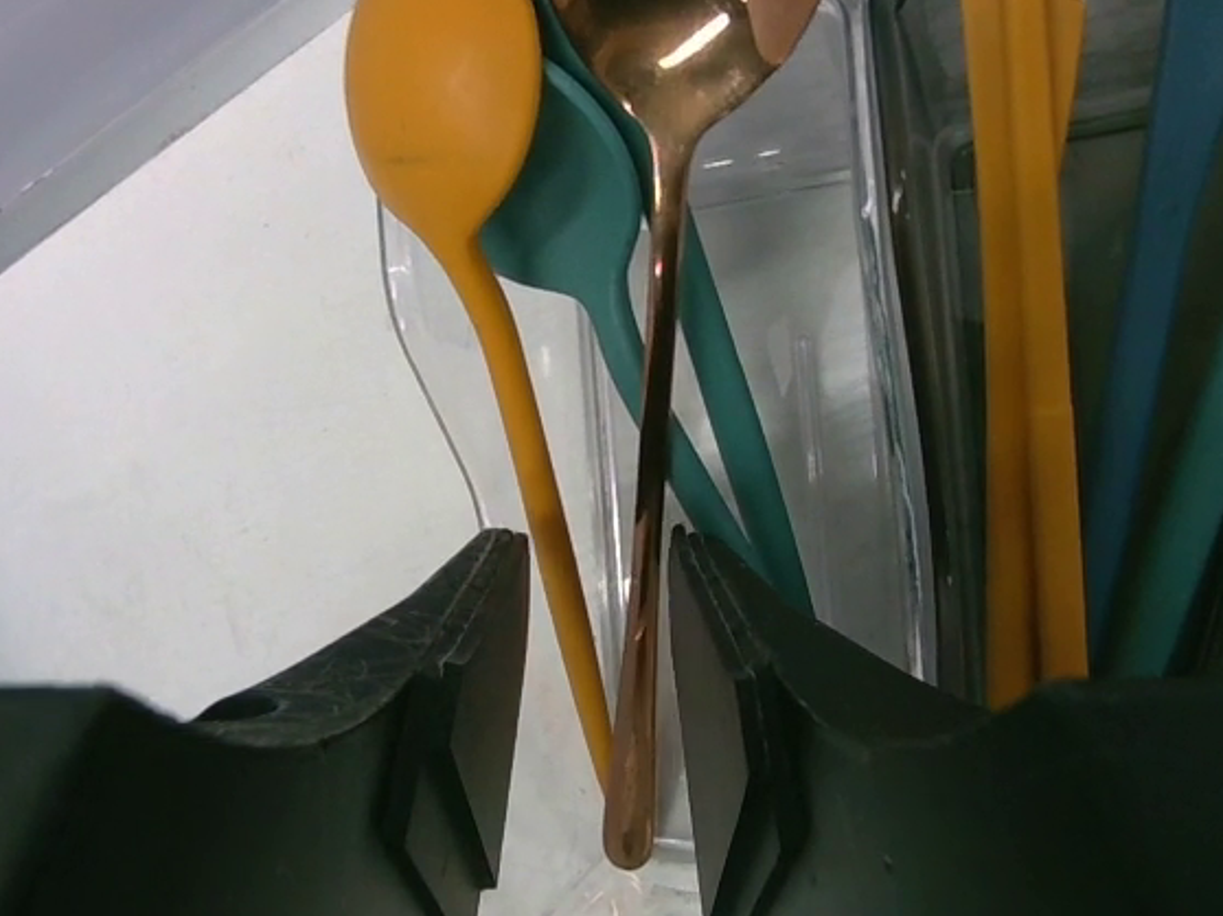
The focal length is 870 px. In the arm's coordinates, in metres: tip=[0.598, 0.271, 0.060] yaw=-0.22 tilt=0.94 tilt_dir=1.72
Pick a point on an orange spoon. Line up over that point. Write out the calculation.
Orange spoon: at (448, 73)
Going straight down, the gripper lands at: (675, 515)
Error right in the image ~ -0.004 m
Error up in the image ~ 0.069 m
Image right, in the arm's axes = (cos(yaw), sin(yaw)) = (cos(-0.22), sin(-0.22)) = (0.976, -0.218)
Image up, in the arm's axes = (-sin(yaw), cos(yaw)) = (0.218, 0.976)
Move = error right * image right + error up * image up = -0.004 * (0.976, -0.218) + 0.069 * (0.218, 0.976) = (0.011, 0.068) m
New position = tip + move = (0.598, 0.271) + (0.011, 0.068) = (0.609, 0.339) m
Distance to move = sqrt(0.011**2 + 0.068**2) = 0.069 m
Lined up already (within 0.02 m)? 0.069 >= 0.02, so no
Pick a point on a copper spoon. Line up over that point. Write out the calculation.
Copper spoon: at (654, 456)
Going straight down, the gripper lands at: (675, 515)
Error right in the image ~ 0.015 m (as if seen from straight overhead; perspective puts the point's pixel left of the landing spot)
Error up in the image ~ 0.015 m
Image right, in the arm's axes = (cos(yaw), sin(yaw)) = (cos(-0.22), sin(-0.22)) = (0.976, -0.218)
Image up, in the arm's axes = (-sin(yaw), cos(yaw)) = (0.218, 0.976)
Move = error right * image right + error up * image up = 0.015 * (0.976, -0.218) + 0.015 * (0.218, 0.976) = (0.018, 0.011) m
New position = tip + move = (0.598, 0.271) + (0.018, 0.011) = (0.616, 0.282) m
Distance to move = sqrt(0.018**2 + 0.011**2) = 0.021 m
Lined up already (within 0.02 m)? 0.021 >= 0.02, so no
